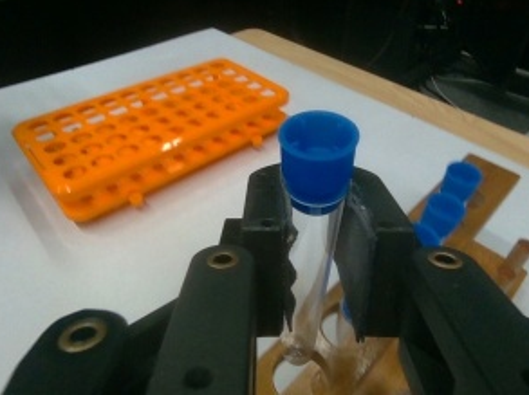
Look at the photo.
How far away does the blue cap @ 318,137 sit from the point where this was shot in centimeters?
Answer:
Approx. 7.2 centimeters.
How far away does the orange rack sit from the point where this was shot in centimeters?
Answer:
Approx. 33.8 centimeters.
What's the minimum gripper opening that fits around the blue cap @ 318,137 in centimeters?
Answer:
Approx. 1.2 centimeters.
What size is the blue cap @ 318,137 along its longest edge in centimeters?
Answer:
Approx. 1.9 centimeters.
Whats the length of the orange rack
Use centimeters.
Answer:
Approx. 23.6 centimeters.
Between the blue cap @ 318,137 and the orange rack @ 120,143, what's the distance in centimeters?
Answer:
Approx. 30.2 centimeters.
